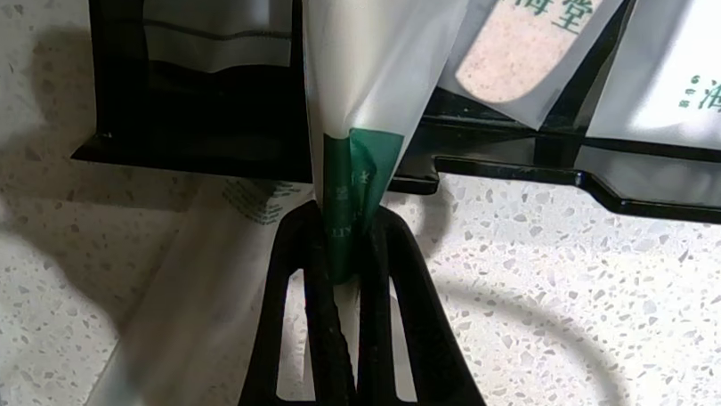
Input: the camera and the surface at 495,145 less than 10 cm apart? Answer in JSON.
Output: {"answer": false}
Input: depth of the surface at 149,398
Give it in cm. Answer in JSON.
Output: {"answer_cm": 23}
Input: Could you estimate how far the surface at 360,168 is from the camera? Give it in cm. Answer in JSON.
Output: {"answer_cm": 11}
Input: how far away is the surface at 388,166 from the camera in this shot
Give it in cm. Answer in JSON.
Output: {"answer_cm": 12}
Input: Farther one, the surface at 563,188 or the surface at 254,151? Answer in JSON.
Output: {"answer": "surface at 563,188"}
